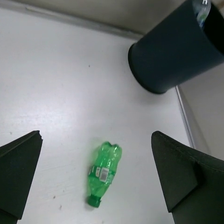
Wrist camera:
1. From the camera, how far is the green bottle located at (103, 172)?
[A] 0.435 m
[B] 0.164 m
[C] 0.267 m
[A] 0.435 m
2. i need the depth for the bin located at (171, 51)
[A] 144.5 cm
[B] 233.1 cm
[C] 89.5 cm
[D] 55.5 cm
[D] 55.5 cm
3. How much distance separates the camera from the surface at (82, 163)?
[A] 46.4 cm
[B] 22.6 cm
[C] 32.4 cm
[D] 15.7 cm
[A] 46.4 cm
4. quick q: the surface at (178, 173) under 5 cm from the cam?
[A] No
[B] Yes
[A] No
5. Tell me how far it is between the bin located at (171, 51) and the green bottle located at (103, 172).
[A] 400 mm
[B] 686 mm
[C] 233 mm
[A] 400 mm
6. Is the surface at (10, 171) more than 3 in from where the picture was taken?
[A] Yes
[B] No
[A] Yes
